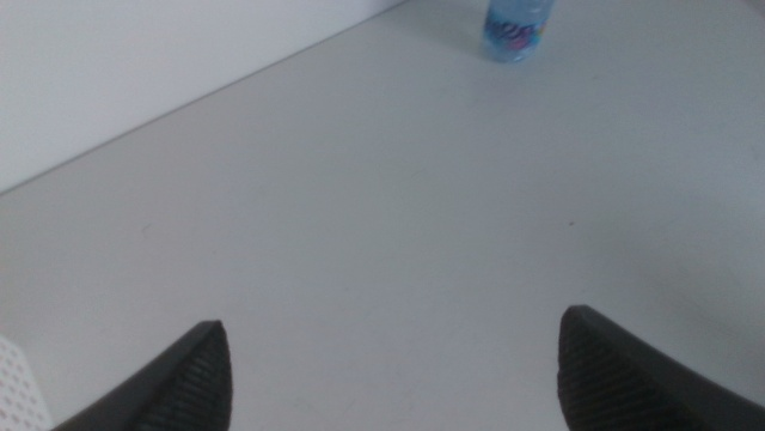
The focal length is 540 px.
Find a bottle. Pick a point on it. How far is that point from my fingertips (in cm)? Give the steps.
Where the fingertips would meet: at (404, 349), depth ~ 11.9 cm
Bottle: at (516, 17), depth ~ 54.8 cm
Ahead = object depth - fingertip depth = 54.8 - 11.9 = 42.9 cm
Right of the fingertips ~ 12.6 cm
Down from the fingertips ~ -23.1 cm
Distance = sqrt(ahead**2 + right**2 + down**2) = sqrt(42.9**2 + 12.6**2 + (-23.1)**2) = 50.3 cm
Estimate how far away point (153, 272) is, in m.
0.502
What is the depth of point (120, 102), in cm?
53.4
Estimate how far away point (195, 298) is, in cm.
48.9
